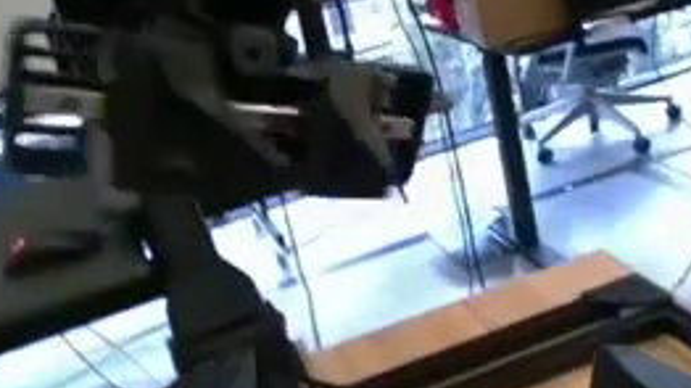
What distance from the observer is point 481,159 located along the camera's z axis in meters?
3.461

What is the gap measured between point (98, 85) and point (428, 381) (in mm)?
493

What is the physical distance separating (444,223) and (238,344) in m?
2.628

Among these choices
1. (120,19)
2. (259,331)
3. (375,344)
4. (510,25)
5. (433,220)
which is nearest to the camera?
(120,19)

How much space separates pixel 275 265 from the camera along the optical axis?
3.226 metres

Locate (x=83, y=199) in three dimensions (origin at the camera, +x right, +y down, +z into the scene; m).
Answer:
(-0.402, 0.009, 1.319)

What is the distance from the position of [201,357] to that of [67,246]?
1.765 feet

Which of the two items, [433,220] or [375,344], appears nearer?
[375,344]

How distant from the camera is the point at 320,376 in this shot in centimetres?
79.6

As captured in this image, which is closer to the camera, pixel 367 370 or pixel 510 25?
pixel 367 370

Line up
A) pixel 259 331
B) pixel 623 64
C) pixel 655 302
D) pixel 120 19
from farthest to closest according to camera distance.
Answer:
1. pixel 623 64
2. pixel 655 302
3. pixel 259 331
4. pixel 120 19

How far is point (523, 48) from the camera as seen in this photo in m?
2.359

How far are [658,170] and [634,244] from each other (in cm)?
60.5

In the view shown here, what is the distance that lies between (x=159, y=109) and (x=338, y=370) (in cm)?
52.5

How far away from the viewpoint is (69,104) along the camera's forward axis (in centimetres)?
32.5

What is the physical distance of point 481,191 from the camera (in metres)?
3.325

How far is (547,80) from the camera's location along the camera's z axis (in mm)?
3584

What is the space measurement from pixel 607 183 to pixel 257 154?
10.162 feet

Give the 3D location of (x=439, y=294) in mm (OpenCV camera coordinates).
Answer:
(302, 324, 2733)

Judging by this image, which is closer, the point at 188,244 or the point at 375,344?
the point at 188,244

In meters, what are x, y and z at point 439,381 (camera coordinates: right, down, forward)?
(0.082, 0.164, 0.738)

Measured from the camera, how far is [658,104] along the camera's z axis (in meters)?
3.587

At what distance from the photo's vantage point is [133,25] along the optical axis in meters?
0.392
